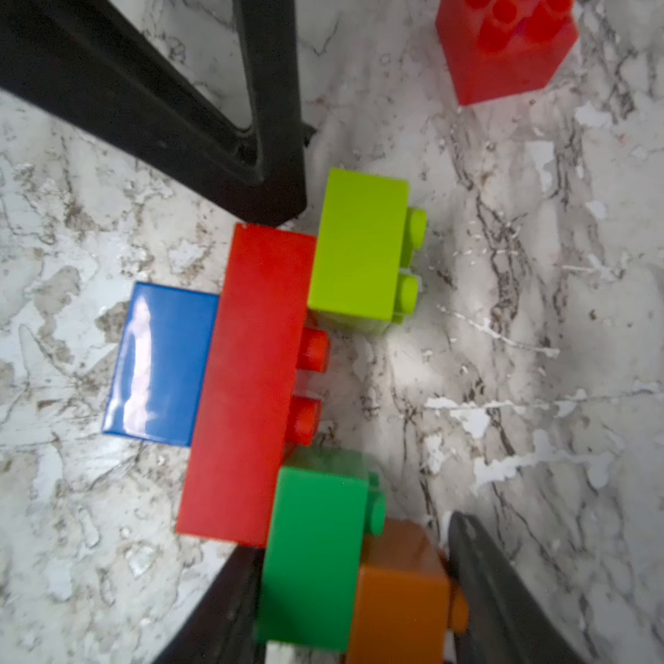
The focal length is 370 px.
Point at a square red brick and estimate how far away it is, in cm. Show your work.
Location: (505, 46)
Endpoints: (444, 52), (569, 52)
Size in pixels = 569 - 444 = 125 px
Actual size ≈ 3.8 cm
Depth = focal length × actual size / size in pixels = 370 × 3.8 / 125 = 11.2 cm
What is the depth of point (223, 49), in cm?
12.5
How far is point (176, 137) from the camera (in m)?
0.08
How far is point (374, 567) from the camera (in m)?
0.07
